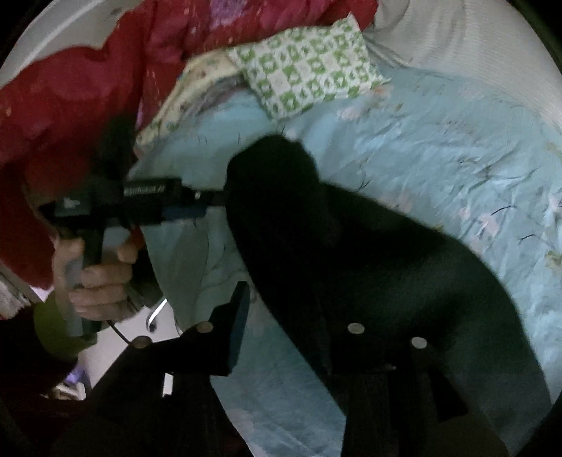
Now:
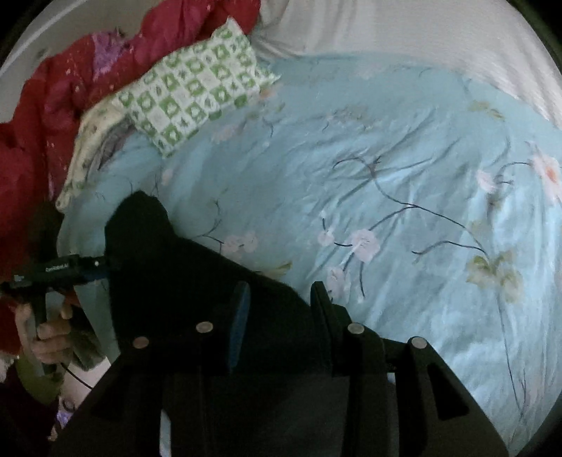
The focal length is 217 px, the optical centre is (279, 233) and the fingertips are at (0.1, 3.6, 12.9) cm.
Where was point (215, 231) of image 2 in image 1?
[364, 189]
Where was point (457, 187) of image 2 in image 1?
[538, 201]
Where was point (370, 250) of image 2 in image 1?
[493, 229]
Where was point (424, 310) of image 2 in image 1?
[527, 278]
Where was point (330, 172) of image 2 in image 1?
[458, 167]
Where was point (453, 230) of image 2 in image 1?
[538, 229]
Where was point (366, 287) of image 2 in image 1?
[495, 254]
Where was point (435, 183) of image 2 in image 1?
[525, 194]
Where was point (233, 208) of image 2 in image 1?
[380, 175]
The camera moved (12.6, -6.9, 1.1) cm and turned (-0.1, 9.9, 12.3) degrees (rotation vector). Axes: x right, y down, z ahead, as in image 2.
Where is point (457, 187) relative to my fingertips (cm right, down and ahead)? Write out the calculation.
Same point in image 1: (538, 201)
Lens distortion: too large to triangulate
Depth by eye ≈ 16.5 cm
Right of the camera ≈ 18.6 cm
Down from the camera ≈ -4.8 cm
From the fingertips = (right, down, depth) − fingertips = (18.6, -4.8, 16.5) − (0.1, 3.6, 12.9) = (18.5, -8.4, 3.6) cm
Would closing now pinch that exact spot? no
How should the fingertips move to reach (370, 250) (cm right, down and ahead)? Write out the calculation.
Same point in image 1: (493, 229)
Lens distortion: too large to triangulate
Depth by eye ≈ 18.0 cm
Right of the camera ≈ 8.0 cm
Down from the camera ≈ 1.5 cm
From the fingertips = (right, down, depth) − fingertips = (8.0, 1.5, 18.0) − (0.1, 3.6, 12.9) = (7.9, -2.1, 5.1) cm
Would closing now pinch that exact spot? no
